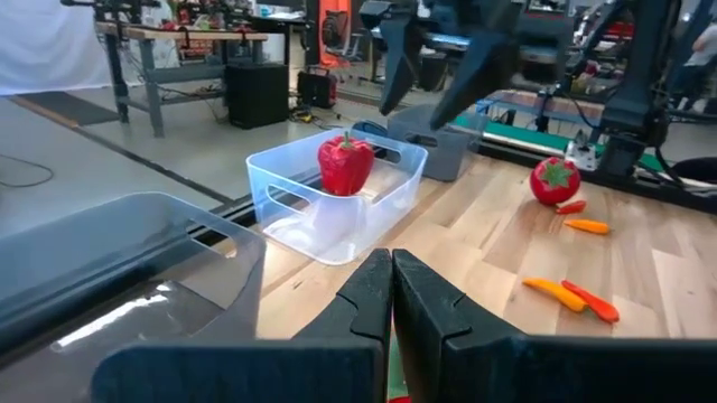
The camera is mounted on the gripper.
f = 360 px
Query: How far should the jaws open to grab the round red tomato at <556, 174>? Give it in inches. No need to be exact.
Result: 3in
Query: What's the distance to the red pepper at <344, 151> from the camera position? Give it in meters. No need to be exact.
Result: 0.46m
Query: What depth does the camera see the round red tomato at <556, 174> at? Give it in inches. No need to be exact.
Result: 20in
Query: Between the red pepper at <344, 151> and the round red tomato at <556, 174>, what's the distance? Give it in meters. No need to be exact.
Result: 0.30m
